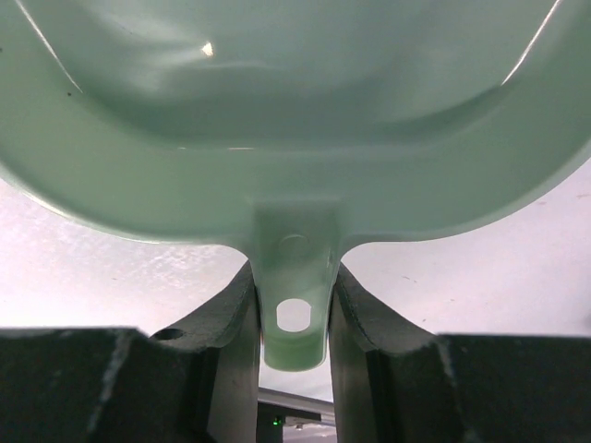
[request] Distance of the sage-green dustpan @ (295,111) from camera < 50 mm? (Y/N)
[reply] N
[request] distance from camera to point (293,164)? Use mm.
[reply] 113 mm
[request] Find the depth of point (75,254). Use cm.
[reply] 16.5 cm
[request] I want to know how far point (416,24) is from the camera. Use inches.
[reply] 3.4 in
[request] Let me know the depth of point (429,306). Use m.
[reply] 0.228 m
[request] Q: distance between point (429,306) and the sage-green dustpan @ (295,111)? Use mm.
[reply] 171 mm
